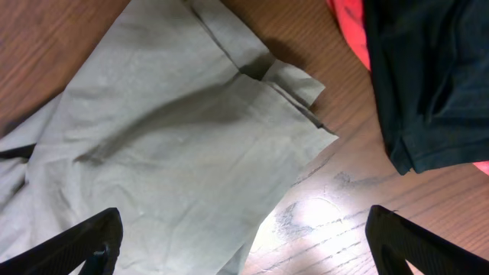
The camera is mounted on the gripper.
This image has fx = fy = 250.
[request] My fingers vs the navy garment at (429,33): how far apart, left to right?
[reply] 0.139 m right
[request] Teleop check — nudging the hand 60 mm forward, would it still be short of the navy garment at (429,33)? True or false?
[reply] true
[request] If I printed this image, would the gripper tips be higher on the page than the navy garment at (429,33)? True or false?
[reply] false
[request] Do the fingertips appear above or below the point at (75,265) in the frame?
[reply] above
